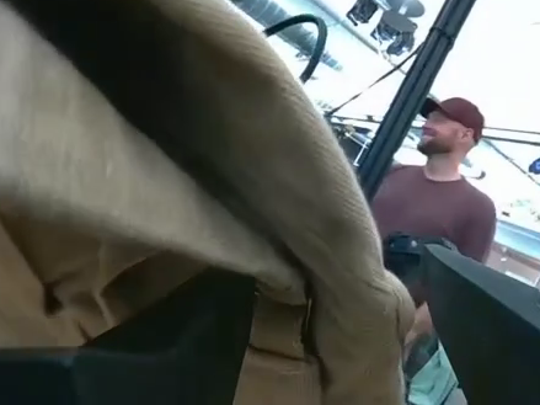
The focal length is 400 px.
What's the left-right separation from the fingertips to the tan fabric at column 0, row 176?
Left by 51 mm.
